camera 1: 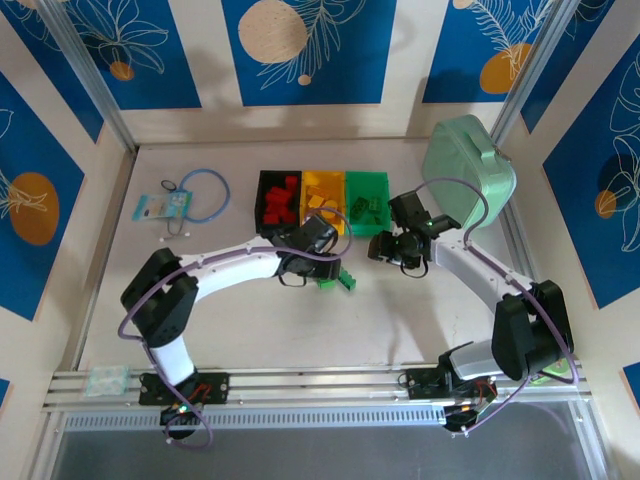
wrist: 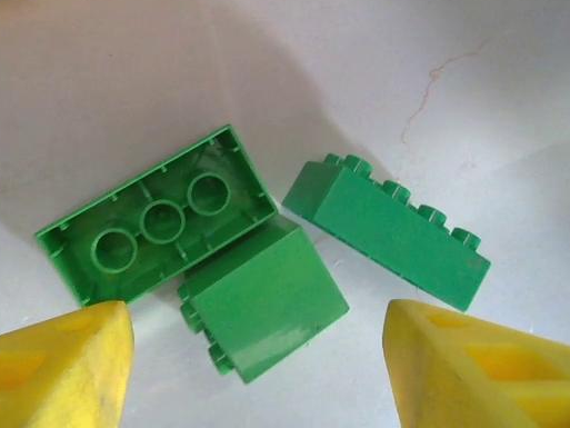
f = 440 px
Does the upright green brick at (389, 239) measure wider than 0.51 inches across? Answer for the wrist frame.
yes
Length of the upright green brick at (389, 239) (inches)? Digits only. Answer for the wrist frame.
2.7
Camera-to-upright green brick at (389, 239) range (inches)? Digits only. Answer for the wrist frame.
5.3
